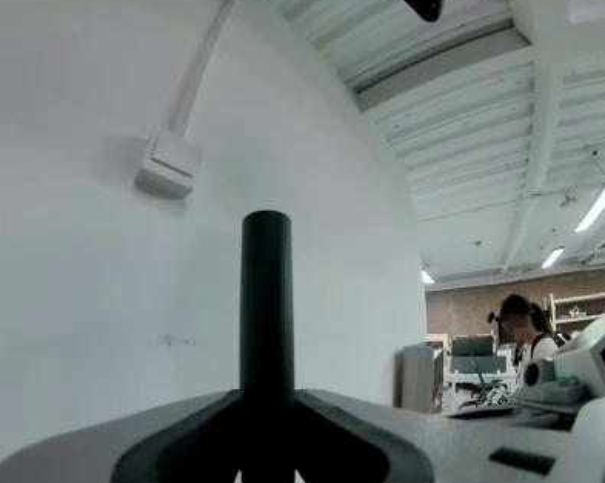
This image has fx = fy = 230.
What distance separates point <310, 156> from point <322, 351>, in millimetres? Roughly is fine.
Roughly 591 mm in a straight line.

Checking: how far is point <233, 328> from the spot at <267, 339>, in millimetres? Roughly is fine.
I'd say 320 mm.

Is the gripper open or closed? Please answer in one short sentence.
It cannot be determined with certainty from this view whether the gripper is open or closed.

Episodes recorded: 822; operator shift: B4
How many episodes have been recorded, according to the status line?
822 episodes

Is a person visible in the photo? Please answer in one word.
Yes

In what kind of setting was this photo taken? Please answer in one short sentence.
The photo was taken indoors, in a room resembling a workshop or laboratory.

